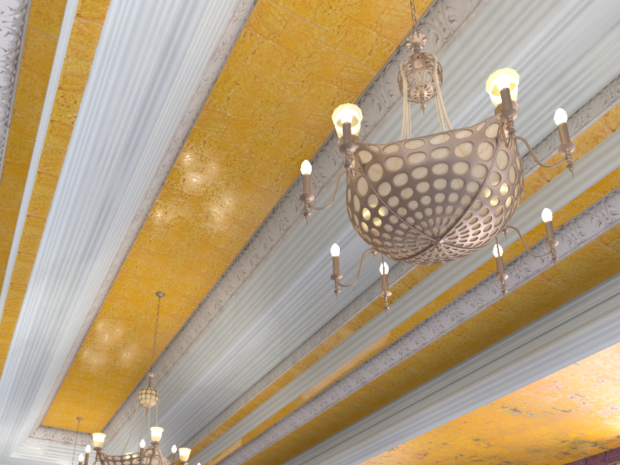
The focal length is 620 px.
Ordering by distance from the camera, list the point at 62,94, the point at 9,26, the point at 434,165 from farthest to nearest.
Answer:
the point at 62,94 → the point at 9,26 → the point at 434,165

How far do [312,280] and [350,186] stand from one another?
295 cm

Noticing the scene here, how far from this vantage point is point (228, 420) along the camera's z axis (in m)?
7.01

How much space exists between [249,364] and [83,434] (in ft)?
15.1

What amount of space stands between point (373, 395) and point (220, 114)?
2825 millimetres

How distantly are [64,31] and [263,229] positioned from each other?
2.69 meters

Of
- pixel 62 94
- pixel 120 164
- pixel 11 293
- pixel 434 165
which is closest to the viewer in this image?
pixel 434 165

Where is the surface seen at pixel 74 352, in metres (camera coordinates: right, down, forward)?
(-2.81, 1.39, 7.23)

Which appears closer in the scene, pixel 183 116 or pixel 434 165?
pixel 434 165

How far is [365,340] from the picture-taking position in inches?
205

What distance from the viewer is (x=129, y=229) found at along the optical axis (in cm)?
535

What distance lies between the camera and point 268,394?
641 cm

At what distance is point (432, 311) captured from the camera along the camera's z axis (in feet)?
15.6

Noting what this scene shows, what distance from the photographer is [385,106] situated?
4.43 m

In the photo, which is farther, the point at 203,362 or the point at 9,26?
the point at 203,362

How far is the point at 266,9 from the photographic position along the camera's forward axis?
162 inches

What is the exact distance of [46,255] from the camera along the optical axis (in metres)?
4.93

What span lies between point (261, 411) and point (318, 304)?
1.75 metres

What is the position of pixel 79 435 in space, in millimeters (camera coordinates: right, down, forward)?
(-3742, 3204, 9476)

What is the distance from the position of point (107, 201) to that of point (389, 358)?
101 inches

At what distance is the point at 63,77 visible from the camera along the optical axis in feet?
11.1

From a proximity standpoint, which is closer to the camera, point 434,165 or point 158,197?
point 434,165

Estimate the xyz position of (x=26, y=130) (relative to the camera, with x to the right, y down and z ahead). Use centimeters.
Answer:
(-145, -50, 339)
